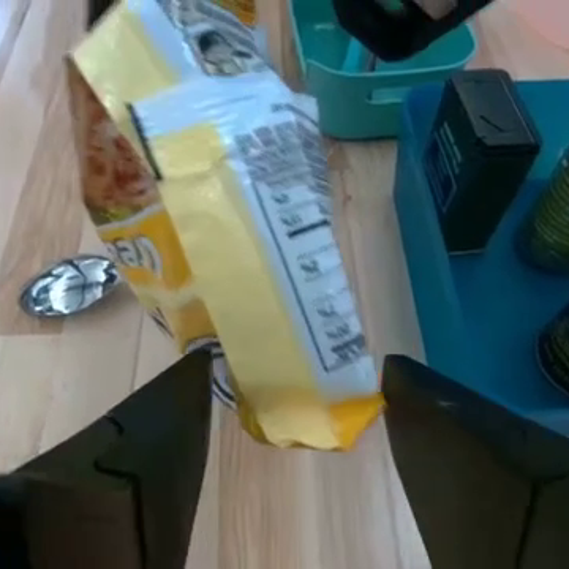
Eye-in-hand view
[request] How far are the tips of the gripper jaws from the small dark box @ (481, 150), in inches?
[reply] Something like 6.9 in.
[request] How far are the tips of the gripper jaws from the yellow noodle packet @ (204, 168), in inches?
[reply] Something like 1.9 in.
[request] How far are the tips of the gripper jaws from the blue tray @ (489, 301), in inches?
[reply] Something like 8.3 in.
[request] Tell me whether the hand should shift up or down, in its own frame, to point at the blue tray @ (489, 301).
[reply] You'd move down.
